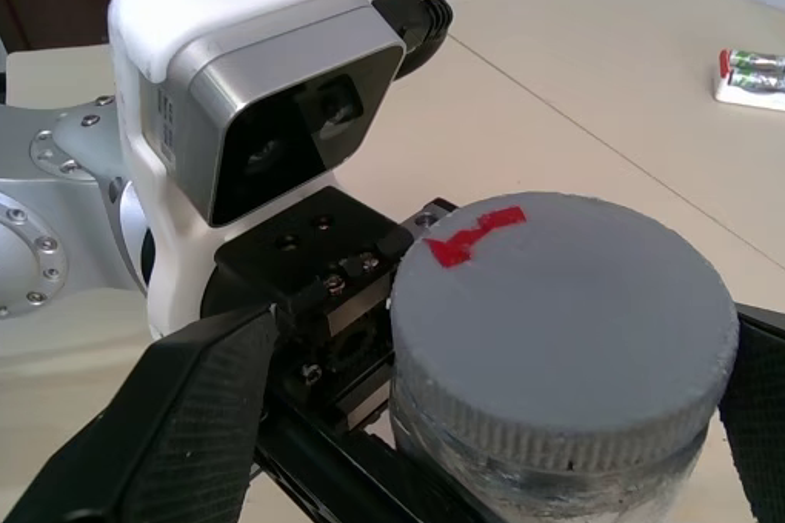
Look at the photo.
How much is the width of the lid at x=556, y=319 in centimetres? 4.6 cm
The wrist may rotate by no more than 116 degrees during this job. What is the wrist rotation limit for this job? The wrist rotation limit is 116 degrees.
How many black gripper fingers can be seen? Two fingers
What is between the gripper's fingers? A clear jar with a grey ridged lid is between the fingers.
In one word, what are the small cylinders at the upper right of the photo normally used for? Power
